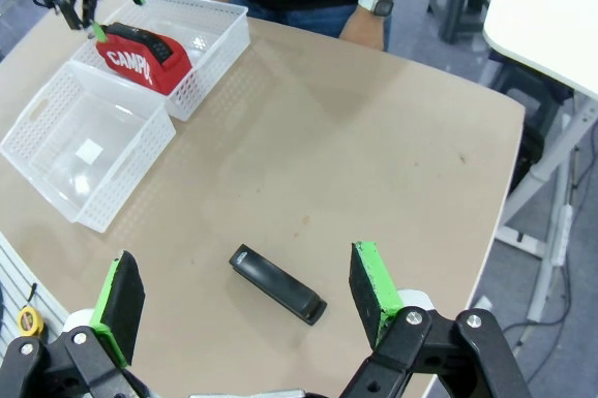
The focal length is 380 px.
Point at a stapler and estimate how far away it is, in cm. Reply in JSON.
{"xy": [276, 283], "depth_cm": 39.0}
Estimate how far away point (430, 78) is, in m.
0.537
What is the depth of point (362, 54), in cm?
58.2
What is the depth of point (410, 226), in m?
0.433
